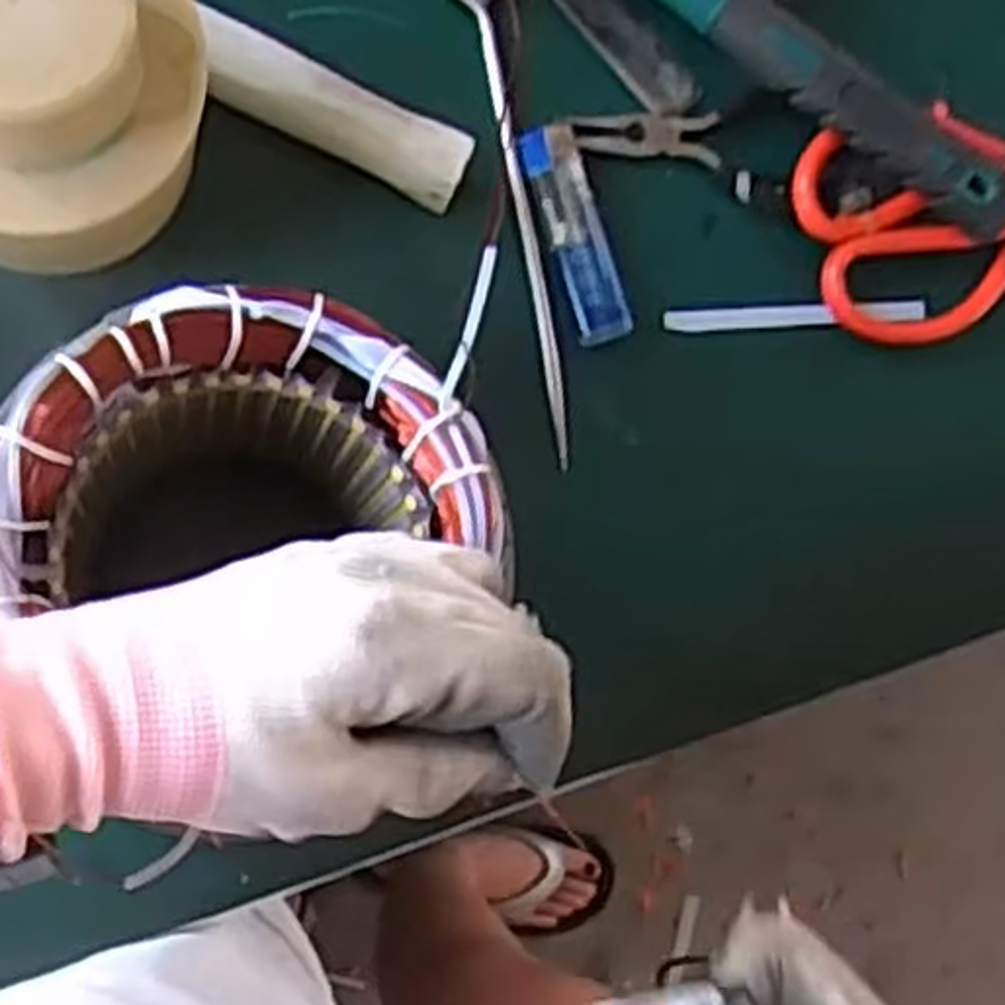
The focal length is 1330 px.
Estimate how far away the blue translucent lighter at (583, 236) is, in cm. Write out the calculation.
Edges: (539, 126), (610, 343)
Actual span ≈ 9.0 cm
Span in the image = √((610 - 539)² + (343 - 126)²) = 228 px
Depth = focal length × actual span / span in the image = 1330 × 9.0 / 228 = 52.5 cm
